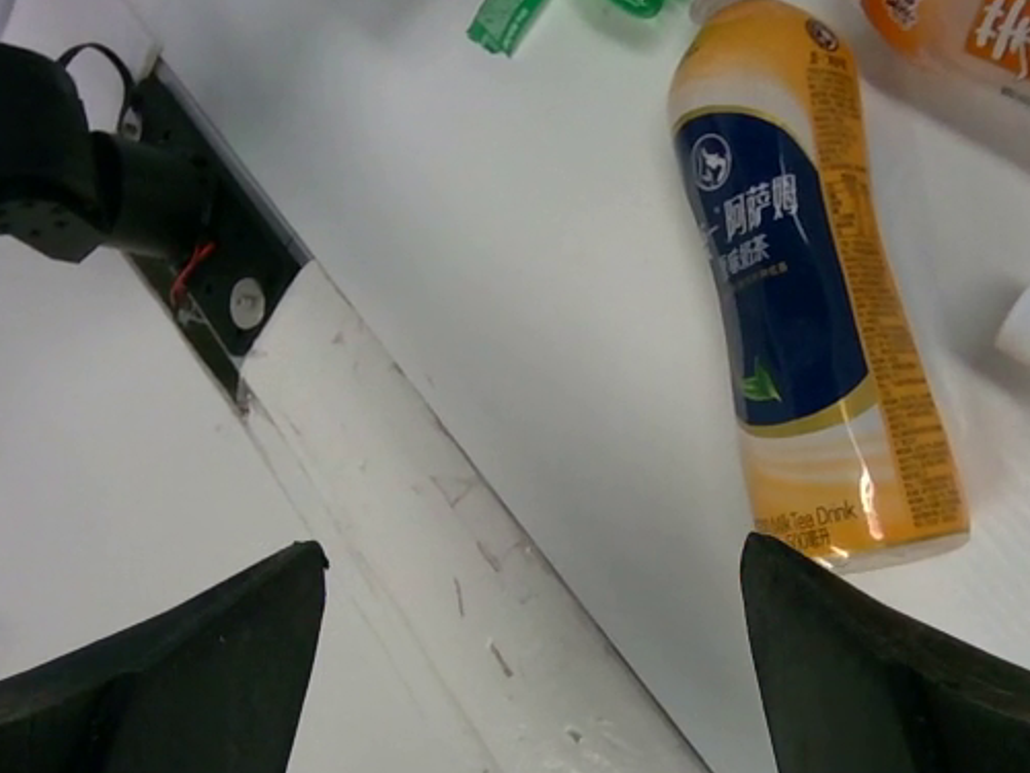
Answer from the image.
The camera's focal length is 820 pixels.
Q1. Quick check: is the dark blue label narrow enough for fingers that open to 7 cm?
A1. yes

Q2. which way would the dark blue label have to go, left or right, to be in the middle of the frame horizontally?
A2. left

